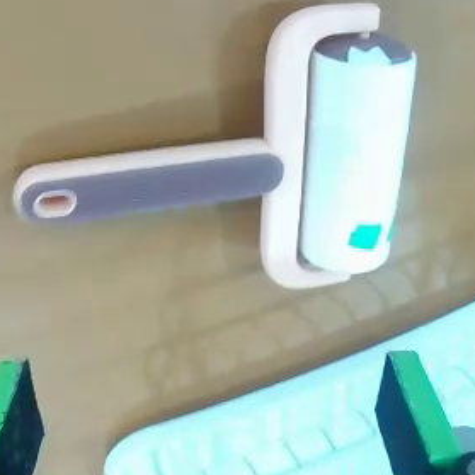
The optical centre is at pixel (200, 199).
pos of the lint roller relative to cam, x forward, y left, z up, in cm (26.9, -5.5, 1.3)
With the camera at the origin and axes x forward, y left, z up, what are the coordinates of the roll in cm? (24.2, -6.6, 5.2)
